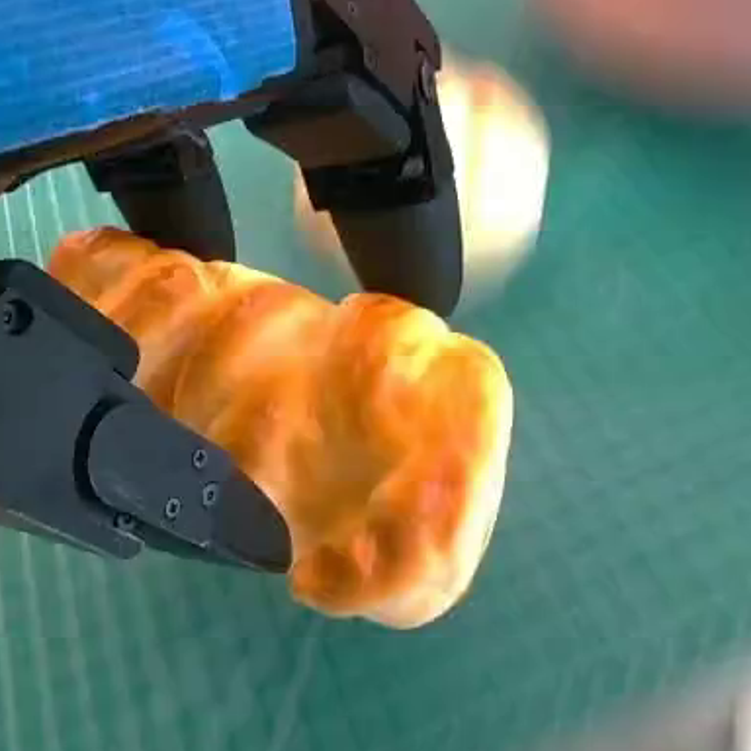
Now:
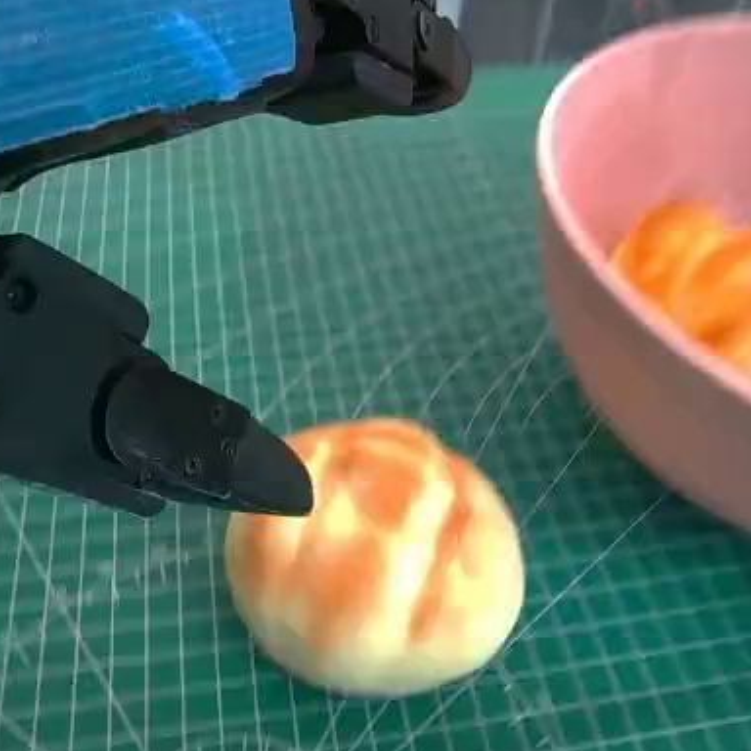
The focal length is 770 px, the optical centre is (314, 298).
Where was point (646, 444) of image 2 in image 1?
[604, 60]
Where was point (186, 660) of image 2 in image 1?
hidden
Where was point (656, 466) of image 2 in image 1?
[617, 82]
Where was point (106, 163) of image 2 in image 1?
hidden
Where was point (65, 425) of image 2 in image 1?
on the gripper
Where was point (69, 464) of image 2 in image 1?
on the gripper
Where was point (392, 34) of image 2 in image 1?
on the gripper
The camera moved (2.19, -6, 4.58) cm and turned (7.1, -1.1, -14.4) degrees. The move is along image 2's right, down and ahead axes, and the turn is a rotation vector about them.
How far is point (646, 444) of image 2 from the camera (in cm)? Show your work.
In image 1: (604, 60)
Lens distortion: small
Without the rotation = (604, 60) rotated by (-7.1, 1.1, 14.4) degrees = (651, 238)
Disparity in y = 238 - 444 = -206 px
Pixels from centre = 238 - 298 = -60 px
Depth = (focal length * move down - pixels from centre * move ahead) / disparity = (770 * (-6) - (-60) * 4.58) / (-206) = (-4620 - (-274.8)) / (-206) = -4345.2 / (-206) = 21.1 cm
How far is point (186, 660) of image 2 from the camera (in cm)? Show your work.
In image 1: hidden, so can't triangulate
Depth: about 21.7 cm
